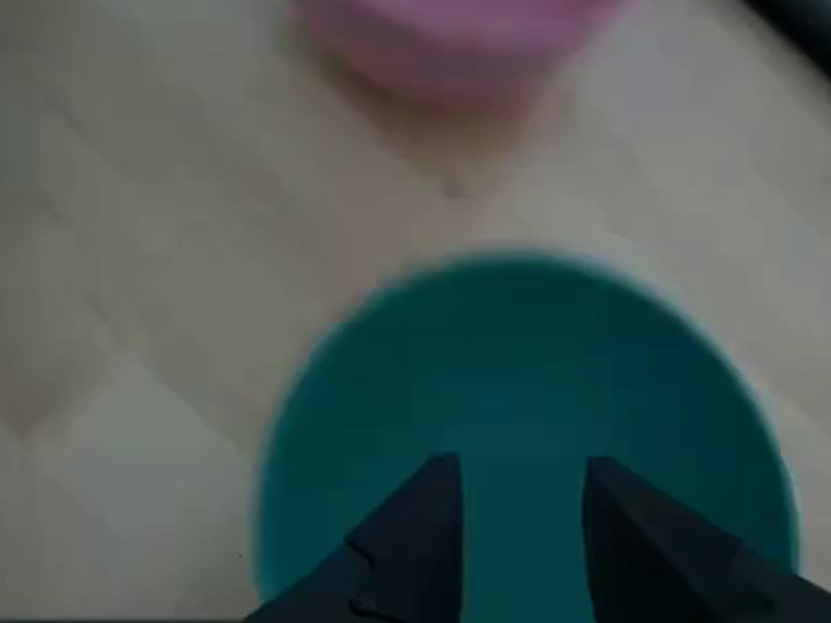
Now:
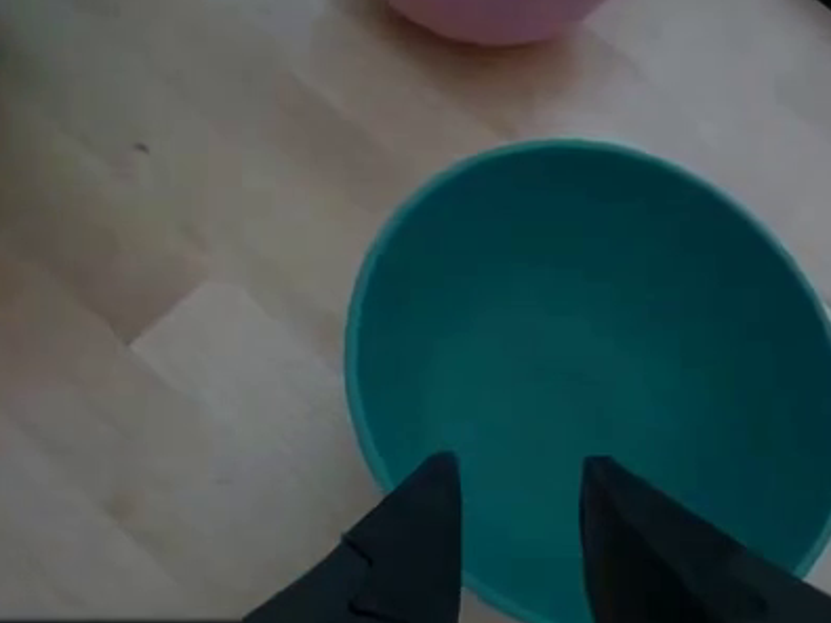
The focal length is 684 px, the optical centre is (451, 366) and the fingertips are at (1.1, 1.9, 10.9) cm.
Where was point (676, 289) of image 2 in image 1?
[624, 394]
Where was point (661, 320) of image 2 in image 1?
[607, 423]
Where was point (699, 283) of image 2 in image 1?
[648, 391]
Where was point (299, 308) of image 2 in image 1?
[217, 396]
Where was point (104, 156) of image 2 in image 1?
out of view
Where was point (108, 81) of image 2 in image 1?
[3, 126]
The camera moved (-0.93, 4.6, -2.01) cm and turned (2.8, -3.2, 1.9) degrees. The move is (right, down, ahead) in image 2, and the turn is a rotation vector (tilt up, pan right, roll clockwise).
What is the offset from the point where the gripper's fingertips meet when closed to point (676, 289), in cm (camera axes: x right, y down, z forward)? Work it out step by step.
Same point in image 1: (624, 394)
Lens distortion: small
Without the rotation = (624, 394) rotated by (-2.8, 3.2, -1.9) degrees = (667, 422)
Shift in y = 422 - 289 = 133 px
Pixels from centre = 422 - 366 = 56 px
Depth = (focal length * move down - pixels from centre * move ahead) / shift = (684 * 4.6 - 56 * (-2.01)) / 133 = (3146.4 - (-112.56)) / 133 = 3258.96 / 133 = 24.5 cm
Right of the camera = (x - centre x) * depth / focal length = (676 - 451) * 24.5 / 684 = 8.1 cm
Down from the camera = (y - centre y) * depth / focal length = (289 - 366) * 24.5 / 684 = -2.8 cm
Offset = (right, down, depth) - fingertips = (8.1, -2.8, 24.5) - (1.1, 1.9, 10.9) = (7.0, -4.7, 13.6) cm
Would closing now pinch that exact spot? no
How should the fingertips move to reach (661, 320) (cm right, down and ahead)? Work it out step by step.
Same point in image 1: (607, 423)
Lens distortion: small
Without the rotation = (607, 423) rotated by (-2.8, 3.2, -1.9) degrees = (651, 452)
Shift in y = 452 - 320 = 132 px
Pixels from centre = 452 - 366 = 86 px
Depth = (focal length * move down - pixels from centre * move ahead) / shift = (684 * 4.6 - 86 * (-2.01)) / 132 = (3146.4 - (-172.86)) / 132 = 3319.26 / 132 = 25.1 cm
Right of the camera = (x - centre x) * depth / focal length = (661 - 451) * 25.1 / 684 = 7.7 cm
Down from the camera = (y - centre y) * depth / focal length = (320 - 366) * 25.1 / 684 = -1.7 cm
Offset = (right, down, depth) - fingertips = (7.7, -1.7, 25.1) - (1.1, 1.9, 10.9) = (6.6, -3.6, 14.2) cm
Would closing now pinch that exact spot? no
